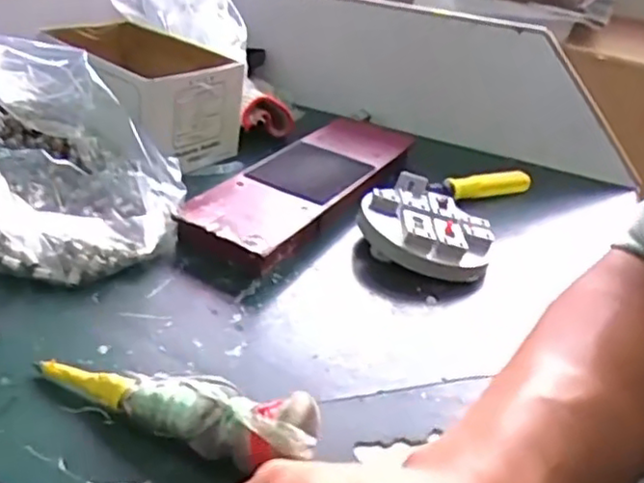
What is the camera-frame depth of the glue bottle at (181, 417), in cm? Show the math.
Opposite edges: (38, 371), (319, 421)
True size parallel to the image plane ≈ 14.3 cm
Apparent size = sqrt((319 - 38)^2 + (421 - 371)^2) = 285 px
Focal length ≈ 660 px
Distance from the camera = focal length * true size / apparent size = 660 * 14.3 / 285 = 33.1 cm
